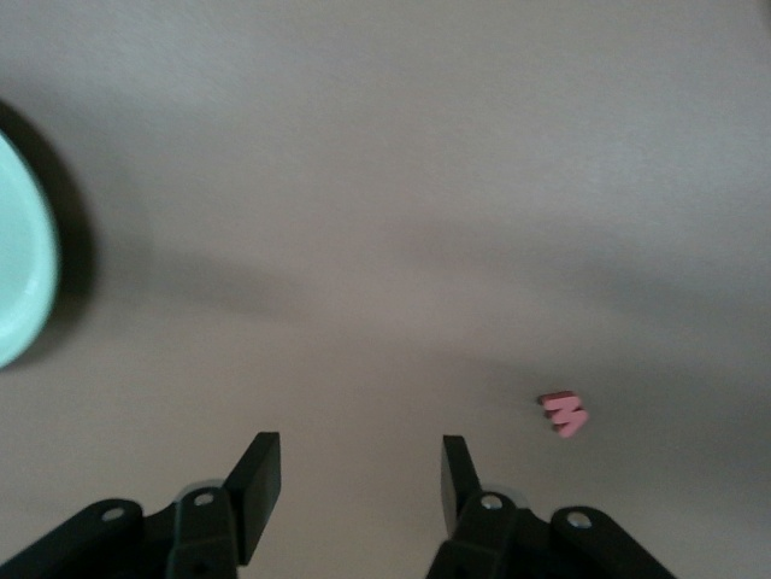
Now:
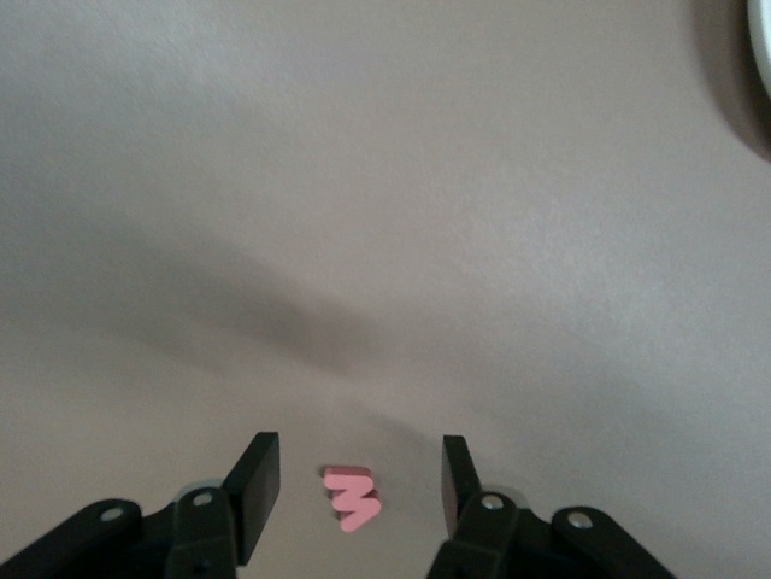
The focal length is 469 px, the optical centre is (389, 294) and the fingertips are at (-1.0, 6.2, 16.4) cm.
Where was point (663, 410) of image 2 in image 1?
out of view
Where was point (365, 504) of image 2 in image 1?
[576, 416]
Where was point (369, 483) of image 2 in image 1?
[575, 400]
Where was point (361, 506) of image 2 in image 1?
[573, 418]
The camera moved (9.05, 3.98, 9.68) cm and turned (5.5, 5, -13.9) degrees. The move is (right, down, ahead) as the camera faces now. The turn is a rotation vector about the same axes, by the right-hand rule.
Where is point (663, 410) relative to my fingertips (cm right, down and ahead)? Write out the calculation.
In image 1: out of view, so can't triangulate
Depth ~ 25.3 cm
Right of the camera ~ 15.0 cm
Down from the camera ~ 6.3 cm
From the fingertips = (right, down, depth) - fingertips = (15.0, 6.3, 25.3) - (-1.0, 6.2, 16.4) = (16.0, 0.1, 8.9) cm
Between the fingers? no
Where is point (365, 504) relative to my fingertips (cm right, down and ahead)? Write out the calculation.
In image 1: (576, 416)
Lens distortion: small
Corrected for the turn = (576, 416) rotated by (-5.5, -5, 13.9) degrees = (496, 498)
Parallax in x = 496 - 365 = 131 px
Pixels from centre = 496 - 389 = 107 px
Depth = (focal length * move right - pixels from centre * move ahead) / parallax = (469 * 9.05 - 107 * 9.68) / 131 = (4244.45 - 1035.76) / 131 = 3208.69 / 131 = 24.5 cm
Right of the camera = (x - centre x) * depth / focal length = (365 - 389) * 24.5 / 469 = -1.3 cm
Down from the camera = (y - centre y) * depth / focal length = (504 - 294) * 24.5 / 469 = 11.0 cm
From the fingertips = (right, down, depth) - fingertips = (-1.3, 11.0, 24.5) - (-1.0, 6.2, 16.4) = (-0.3, 4.8, 8.1) cm
Between the fingers? no
